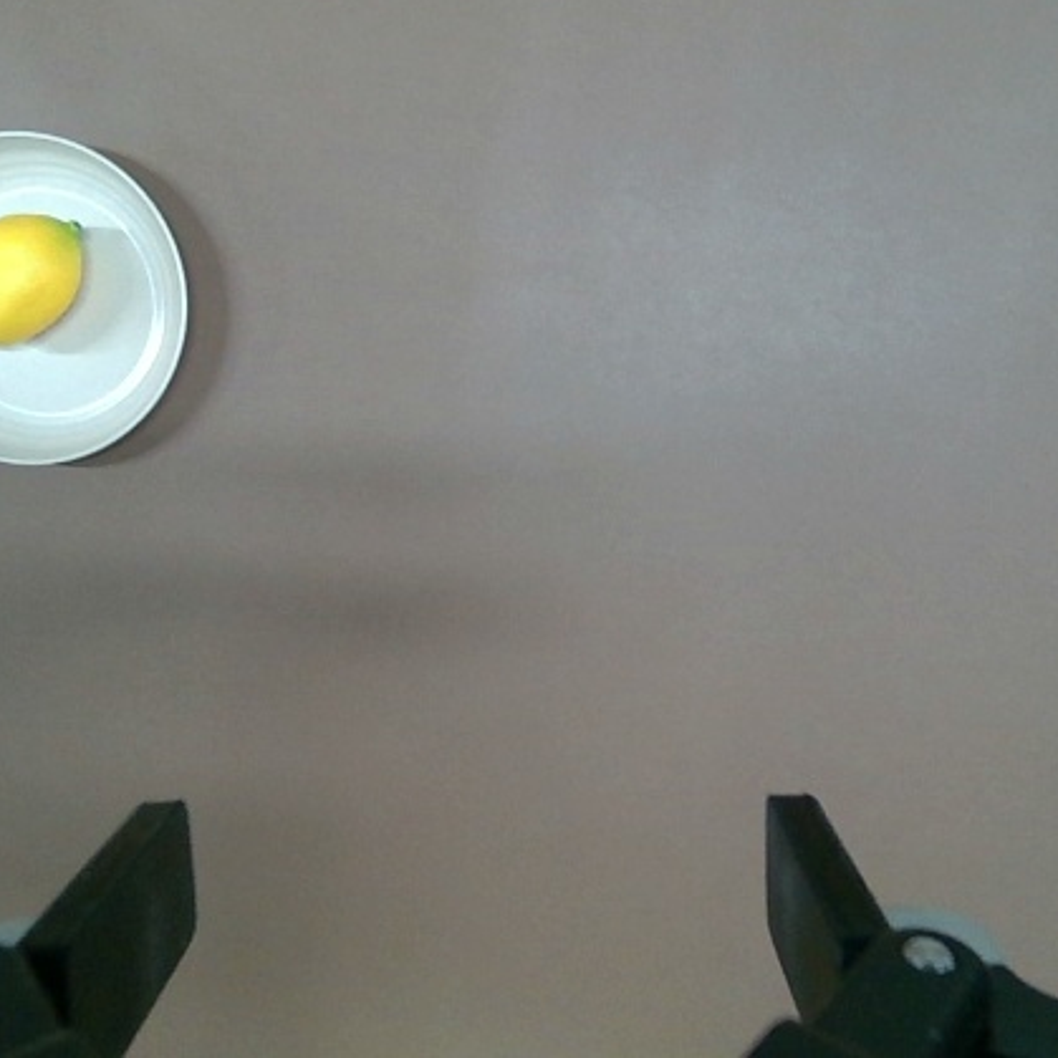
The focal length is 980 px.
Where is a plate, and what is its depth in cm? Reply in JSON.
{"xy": [49, 400], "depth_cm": 60.1}
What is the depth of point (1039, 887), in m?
0.63
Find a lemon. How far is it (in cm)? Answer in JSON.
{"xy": [11, 276], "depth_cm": 55.7}
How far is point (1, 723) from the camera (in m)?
0.63
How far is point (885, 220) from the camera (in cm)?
58.4
